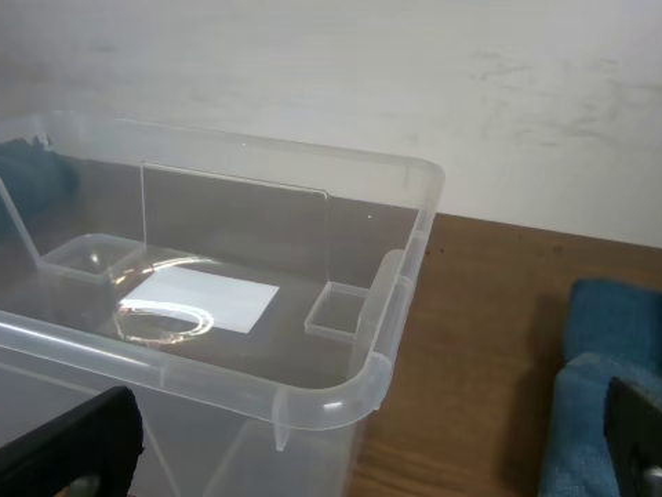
Q: In this image, which is closer: the point at [402, 285] or the point at [574, 312]?
A: point at [402, 285]
Q: What distance separates the point at [341, 406] from the white wall at [468, 97]? (Unit: cm)
A: 49.1
Q: Of the point at [22, 51] and the point at [382, 457], which one is farther from the camera?
A: point at [22, 51]
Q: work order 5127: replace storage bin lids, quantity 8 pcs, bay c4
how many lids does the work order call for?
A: 8 pcs
Q: Tell me how far into the scene the white wall at [468, 97] sits, measured from the camera. (Unit: cm)
A: 54.4
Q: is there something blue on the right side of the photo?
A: yes, there's a blue fabric item over on the right.
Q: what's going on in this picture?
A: a clear plastic bin with a white rectangle at its bottom sits on a brown wooden surface by a pale wall, with some blue fabric off to the right.
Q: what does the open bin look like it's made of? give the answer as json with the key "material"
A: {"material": "clear plastic"}
